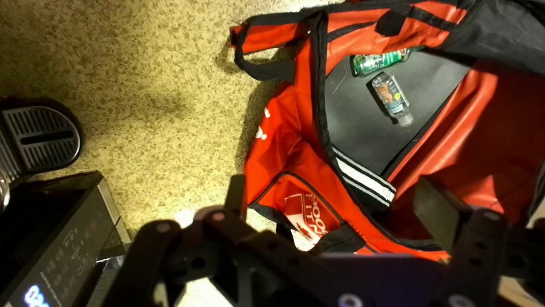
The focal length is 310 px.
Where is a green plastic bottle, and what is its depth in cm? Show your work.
Location: (378, 63)
Edge pixels: (350, 67), (406, 60)
Size in pixels = sqrt((406 - 350)^2 + (67 - 60)^2) = 56 px
Physical size ≈ 8.7 cm
Depth = focal length * physical size / size in pixels = 310 * 8.7 / 56 = 48.2 cm
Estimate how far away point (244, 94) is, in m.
0.501
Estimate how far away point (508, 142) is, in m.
0.511
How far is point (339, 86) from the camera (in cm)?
51.9
